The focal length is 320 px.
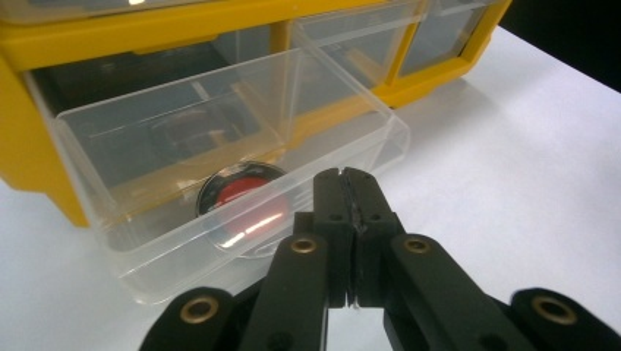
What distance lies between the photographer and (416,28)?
254mm

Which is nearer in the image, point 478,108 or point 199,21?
point 199,21

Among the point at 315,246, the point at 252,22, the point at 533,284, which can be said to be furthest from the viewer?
the point at 533,284

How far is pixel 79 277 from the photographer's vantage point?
17.3cm

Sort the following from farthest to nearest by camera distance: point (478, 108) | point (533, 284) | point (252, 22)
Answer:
1. point (478, 108)
2. point (533, 284)
3. point (252, 22)

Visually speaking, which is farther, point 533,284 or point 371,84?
point 371,84

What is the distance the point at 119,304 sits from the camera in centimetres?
16.8

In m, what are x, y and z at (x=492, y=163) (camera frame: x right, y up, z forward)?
(0.165, 0.012, 0.287)

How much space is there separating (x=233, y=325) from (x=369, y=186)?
55 mm

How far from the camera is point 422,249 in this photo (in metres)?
0.070

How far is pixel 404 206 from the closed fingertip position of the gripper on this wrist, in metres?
0.141

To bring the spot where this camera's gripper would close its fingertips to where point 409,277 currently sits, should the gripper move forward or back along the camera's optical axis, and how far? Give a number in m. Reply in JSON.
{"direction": "back", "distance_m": 0.052}

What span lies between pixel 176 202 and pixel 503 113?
13.07 inches

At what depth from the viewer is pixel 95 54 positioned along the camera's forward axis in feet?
0.401

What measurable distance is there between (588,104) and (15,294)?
54.9cm

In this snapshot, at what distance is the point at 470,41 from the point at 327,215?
1.107 feet

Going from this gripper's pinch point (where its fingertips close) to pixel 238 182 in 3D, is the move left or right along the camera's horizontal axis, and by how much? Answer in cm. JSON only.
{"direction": "left", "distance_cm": 5.4}

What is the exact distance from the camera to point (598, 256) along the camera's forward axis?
9.52 inches

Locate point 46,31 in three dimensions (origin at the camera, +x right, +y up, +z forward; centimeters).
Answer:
(-9.3, 5.1, 11.0)

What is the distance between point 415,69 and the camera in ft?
1.012

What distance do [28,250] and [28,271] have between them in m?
0.013

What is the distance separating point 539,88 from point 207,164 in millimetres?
400

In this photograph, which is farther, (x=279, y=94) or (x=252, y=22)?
(x=279, y=94)

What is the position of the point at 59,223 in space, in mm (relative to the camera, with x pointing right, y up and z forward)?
(-151, -28, 190)

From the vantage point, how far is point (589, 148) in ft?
1.064

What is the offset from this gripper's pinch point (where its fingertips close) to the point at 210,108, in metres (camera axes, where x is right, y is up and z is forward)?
(-0.066, 0.045, 0.063)

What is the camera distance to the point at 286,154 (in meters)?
0.242
